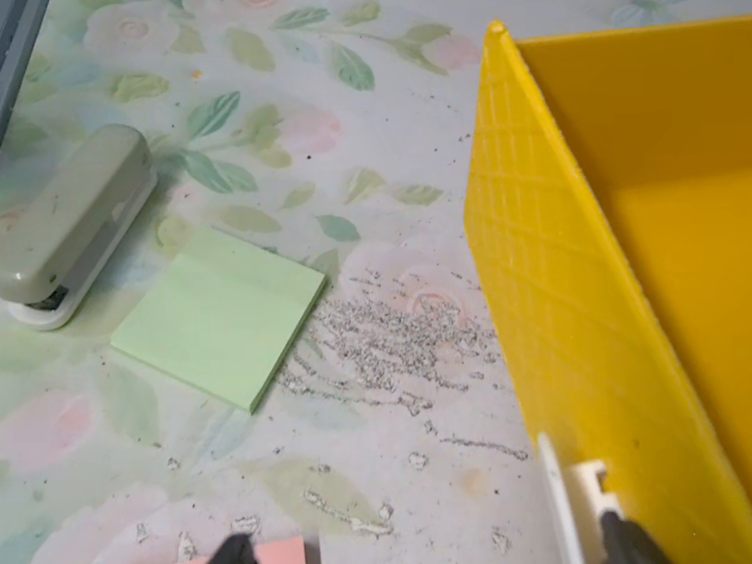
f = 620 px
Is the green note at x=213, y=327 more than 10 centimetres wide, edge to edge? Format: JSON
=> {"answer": false}
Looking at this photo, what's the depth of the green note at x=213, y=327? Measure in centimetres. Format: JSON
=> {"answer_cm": 31}
